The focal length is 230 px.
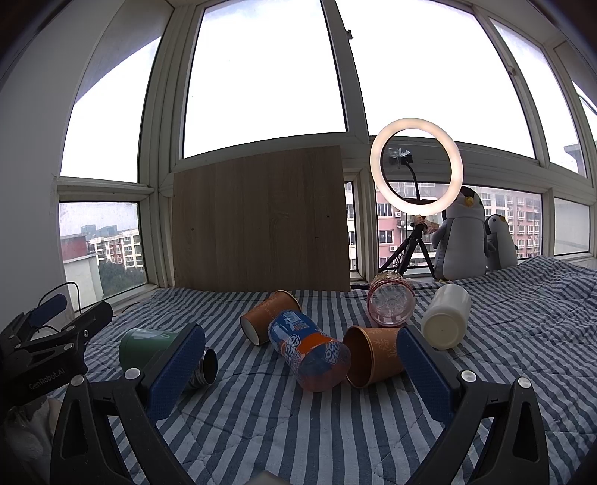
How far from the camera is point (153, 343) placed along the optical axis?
0.710ft

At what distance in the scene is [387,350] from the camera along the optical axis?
0.690 ft

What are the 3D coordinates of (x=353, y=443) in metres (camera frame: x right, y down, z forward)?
(0.047, 0.160, 0.148)

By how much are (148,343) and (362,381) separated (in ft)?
0.827

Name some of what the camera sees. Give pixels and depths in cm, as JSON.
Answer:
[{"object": "tipped paper cup", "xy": [374, 355], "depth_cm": 20.2}, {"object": "blue-orange bottle", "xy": [309, 355], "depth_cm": 21.5}]

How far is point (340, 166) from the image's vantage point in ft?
1.920

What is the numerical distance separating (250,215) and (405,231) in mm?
457

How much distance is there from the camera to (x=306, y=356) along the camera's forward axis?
21.4cm

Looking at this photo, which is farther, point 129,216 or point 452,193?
point 129,216

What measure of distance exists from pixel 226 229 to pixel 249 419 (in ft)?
1.772

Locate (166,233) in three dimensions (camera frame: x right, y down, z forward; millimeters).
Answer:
(-485, -93, 737)

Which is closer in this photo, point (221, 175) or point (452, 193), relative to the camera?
point (452, 193)

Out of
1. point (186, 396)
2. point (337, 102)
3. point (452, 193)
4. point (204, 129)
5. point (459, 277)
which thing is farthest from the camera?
point (204, 129)

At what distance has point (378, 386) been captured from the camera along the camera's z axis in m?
0.221

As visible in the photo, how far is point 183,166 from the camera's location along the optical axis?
68.6 cm

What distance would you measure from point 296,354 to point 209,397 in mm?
118

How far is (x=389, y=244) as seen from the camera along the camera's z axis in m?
0.667

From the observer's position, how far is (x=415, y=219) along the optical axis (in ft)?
1.796
